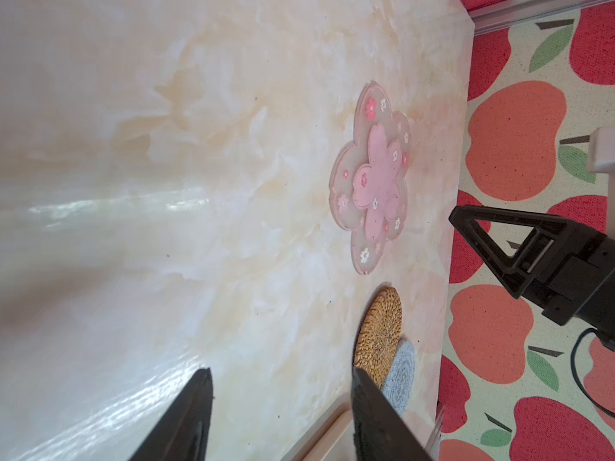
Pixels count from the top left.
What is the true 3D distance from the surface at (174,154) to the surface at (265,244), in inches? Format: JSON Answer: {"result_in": 2.8}
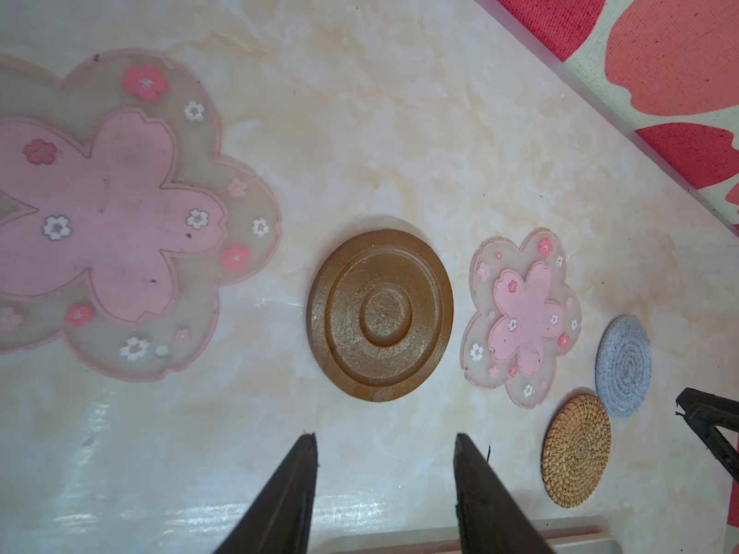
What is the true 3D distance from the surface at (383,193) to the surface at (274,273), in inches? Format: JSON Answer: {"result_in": 3.6}
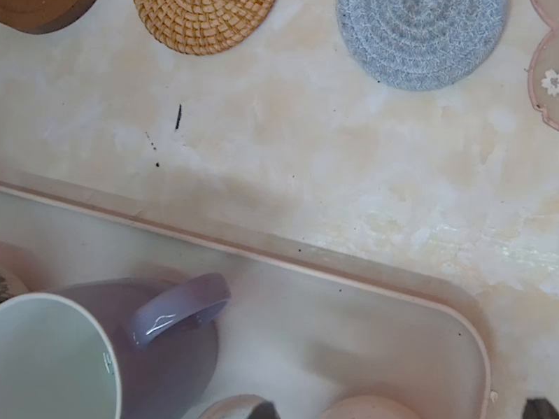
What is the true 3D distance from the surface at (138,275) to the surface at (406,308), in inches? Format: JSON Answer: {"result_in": 6.8}
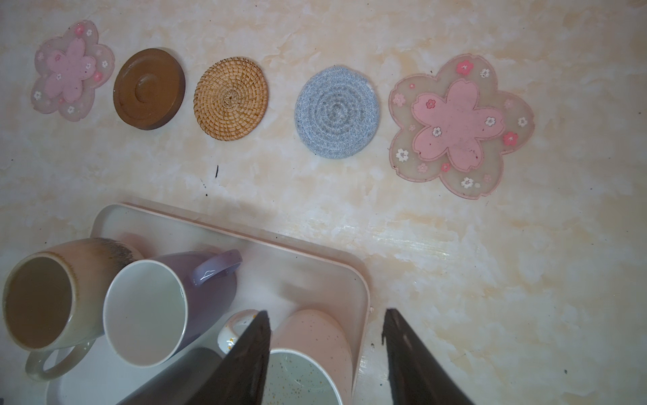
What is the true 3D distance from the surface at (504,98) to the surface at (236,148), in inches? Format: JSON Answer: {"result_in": 12.8}
